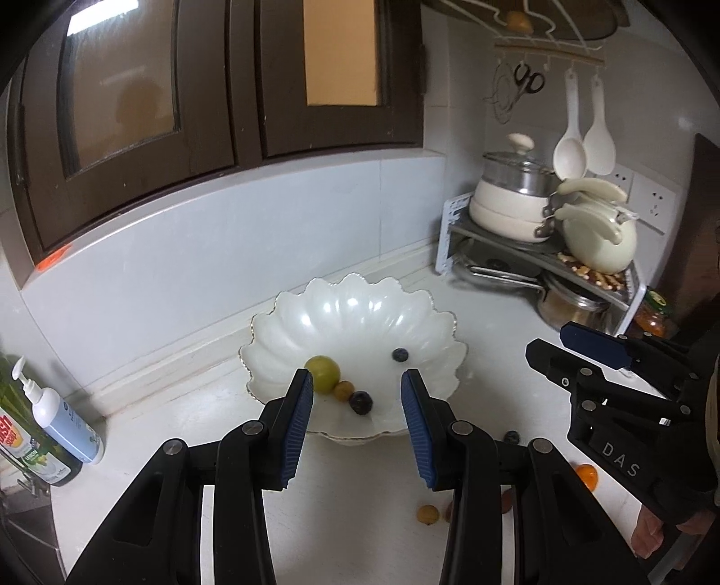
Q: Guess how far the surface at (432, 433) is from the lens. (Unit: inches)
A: ~3.0 inches
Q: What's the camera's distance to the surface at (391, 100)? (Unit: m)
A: ~0.432 metres
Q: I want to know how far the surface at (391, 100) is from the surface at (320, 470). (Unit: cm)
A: ~62.0 centimetres
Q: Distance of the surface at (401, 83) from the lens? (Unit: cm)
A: ~41.7 centimetres
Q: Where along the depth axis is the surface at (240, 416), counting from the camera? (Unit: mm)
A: ~326 millimetres
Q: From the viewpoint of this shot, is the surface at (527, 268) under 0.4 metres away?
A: nope
